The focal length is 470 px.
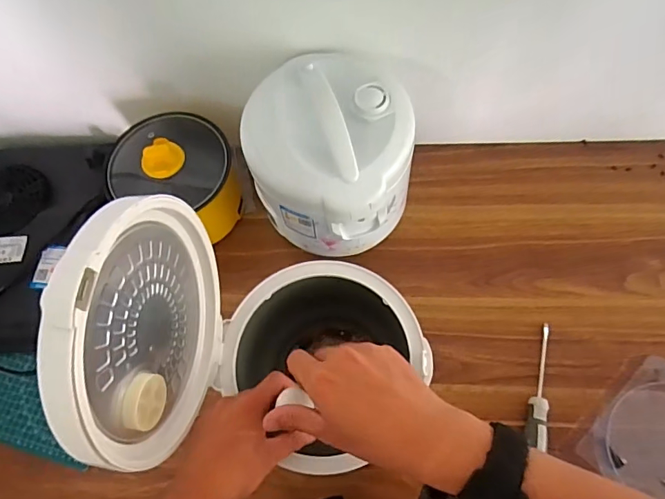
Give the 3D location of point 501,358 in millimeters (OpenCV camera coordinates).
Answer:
(225, 145, 622)

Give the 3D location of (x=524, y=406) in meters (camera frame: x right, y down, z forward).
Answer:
(0.241, 0.198, 0.590)

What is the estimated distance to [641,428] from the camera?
0.578 m

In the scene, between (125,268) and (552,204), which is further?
(552,204)

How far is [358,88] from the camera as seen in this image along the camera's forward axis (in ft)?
1.778

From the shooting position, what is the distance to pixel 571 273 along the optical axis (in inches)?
26.60

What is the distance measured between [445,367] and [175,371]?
0.367 meters

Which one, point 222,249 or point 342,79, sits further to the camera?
point 222,249

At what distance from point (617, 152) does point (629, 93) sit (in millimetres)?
89

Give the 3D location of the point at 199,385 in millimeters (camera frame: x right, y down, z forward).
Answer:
(-124, 127, 438)

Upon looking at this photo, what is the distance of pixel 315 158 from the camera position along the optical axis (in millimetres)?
512

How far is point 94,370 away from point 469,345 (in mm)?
479

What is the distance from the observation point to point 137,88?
0.682 metres

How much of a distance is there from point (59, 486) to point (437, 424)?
548 millimetres

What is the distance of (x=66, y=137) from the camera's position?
0.809m

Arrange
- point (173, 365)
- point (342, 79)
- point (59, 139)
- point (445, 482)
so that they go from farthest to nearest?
1. point (59, 139)
2. point (342, 79)
3. point (173, 365)
4. point (445, 482)

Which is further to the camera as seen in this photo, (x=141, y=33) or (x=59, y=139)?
(x=59, y=139)

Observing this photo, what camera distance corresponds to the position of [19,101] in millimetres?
748

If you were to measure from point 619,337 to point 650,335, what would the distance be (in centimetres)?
4.2

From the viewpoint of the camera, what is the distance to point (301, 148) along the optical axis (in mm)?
516

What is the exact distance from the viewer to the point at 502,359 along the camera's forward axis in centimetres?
62.1

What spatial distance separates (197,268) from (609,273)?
0.567 meters

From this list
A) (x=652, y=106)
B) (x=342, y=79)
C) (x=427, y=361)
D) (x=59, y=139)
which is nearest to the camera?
(x=427, y=361)
